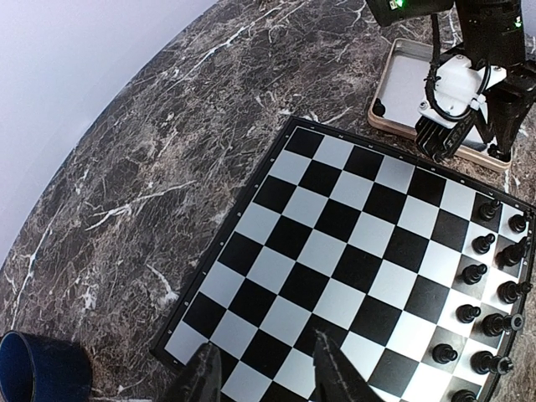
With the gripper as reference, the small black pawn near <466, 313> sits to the right.
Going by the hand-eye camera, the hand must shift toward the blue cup down.
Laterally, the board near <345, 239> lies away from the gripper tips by sixty-seven millimetres right.
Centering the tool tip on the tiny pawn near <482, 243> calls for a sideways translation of one hundred seventy-nine millimetres right.
